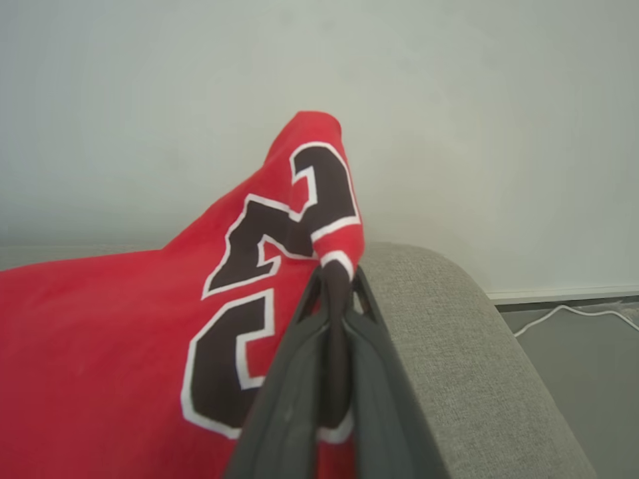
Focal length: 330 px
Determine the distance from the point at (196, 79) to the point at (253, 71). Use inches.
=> 2 inches.
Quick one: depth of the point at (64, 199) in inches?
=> 14 inches.
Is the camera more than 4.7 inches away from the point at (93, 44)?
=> Yes.
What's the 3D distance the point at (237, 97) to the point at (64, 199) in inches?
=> 8 inches.
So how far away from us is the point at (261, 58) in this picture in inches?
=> 12 inches.
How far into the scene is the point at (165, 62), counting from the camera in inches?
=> 11 inches.
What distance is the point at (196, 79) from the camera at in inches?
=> 11 inches.
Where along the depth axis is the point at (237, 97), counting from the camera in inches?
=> 12 inches.
